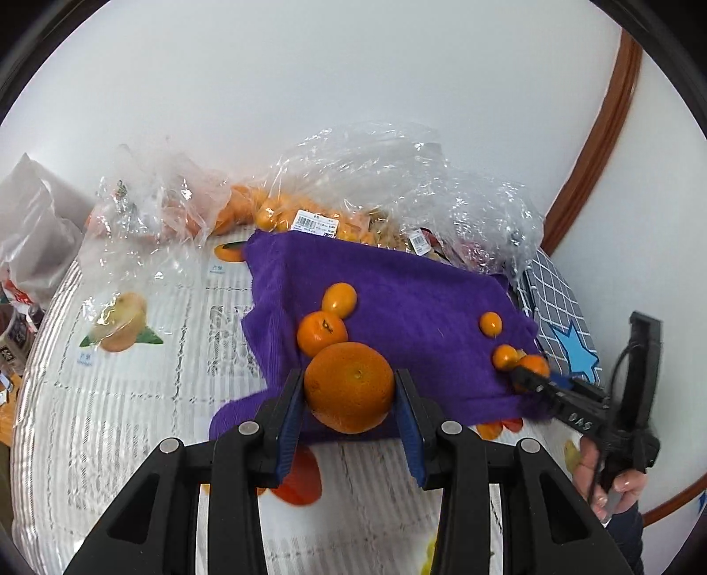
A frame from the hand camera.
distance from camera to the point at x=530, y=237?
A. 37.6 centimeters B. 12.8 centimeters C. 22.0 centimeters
A
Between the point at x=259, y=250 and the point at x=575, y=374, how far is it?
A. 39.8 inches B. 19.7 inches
B
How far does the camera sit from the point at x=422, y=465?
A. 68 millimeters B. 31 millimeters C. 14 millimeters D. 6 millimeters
A
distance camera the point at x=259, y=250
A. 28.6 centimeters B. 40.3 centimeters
A
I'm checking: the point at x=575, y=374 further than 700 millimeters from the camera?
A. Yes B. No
B
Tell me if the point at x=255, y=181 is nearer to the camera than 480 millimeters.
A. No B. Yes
B
